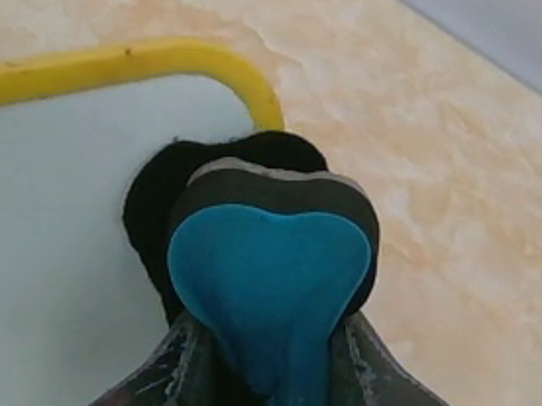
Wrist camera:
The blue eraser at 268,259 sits 12.1 cm from the camera.
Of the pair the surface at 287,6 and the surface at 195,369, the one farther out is the surface at 287,6.
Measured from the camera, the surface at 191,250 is 12.1 cm away.
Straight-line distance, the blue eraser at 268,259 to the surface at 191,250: 1.2 cm.
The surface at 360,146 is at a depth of 34.6 cm.
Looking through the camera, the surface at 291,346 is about 12.5 cm away.
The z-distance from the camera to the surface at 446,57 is 38.1 cm.
